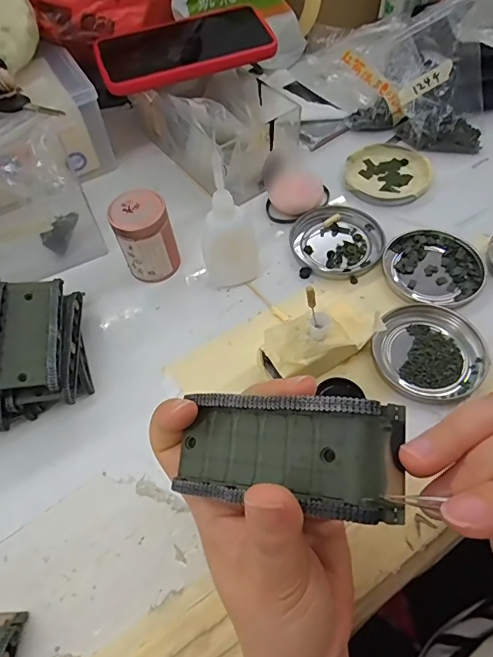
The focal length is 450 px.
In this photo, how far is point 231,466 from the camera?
18.9 cm

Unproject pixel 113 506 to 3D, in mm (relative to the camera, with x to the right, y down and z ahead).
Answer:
(-85, 114, 289)

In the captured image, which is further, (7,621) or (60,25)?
(60,25)

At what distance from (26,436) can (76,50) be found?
38.1 centimetres

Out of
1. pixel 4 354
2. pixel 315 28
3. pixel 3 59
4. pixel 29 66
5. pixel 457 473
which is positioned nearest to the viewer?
pixel 457 473

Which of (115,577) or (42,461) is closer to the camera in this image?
(115,577)

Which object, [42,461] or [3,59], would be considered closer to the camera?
[42,461]

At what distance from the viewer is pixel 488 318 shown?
0.346m

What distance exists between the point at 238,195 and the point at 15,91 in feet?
0.692

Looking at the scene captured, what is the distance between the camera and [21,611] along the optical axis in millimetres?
260

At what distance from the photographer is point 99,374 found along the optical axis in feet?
1.110

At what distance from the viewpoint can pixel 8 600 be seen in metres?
0.263

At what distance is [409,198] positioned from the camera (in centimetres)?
41.4

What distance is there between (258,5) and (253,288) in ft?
1.095

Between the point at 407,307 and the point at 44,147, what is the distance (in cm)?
32.7

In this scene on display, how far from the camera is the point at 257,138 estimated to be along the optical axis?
39.3cm

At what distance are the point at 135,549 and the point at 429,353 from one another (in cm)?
24.0

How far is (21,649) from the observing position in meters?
0.250

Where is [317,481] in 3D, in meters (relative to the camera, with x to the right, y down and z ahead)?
(0.027, 0.058, 0.170)

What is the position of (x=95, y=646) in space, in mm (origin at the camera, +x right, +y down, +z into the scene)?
(-83, 175, 248)

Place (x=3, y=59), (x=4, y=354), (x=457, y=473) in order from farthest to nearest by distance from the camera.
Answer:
(x=3, y=59), (x=4, y=354), (x=457, y=473)

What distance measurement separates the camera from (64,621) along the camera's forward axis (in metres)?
0.257

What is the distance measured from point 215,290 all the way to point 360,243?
0.134 metres
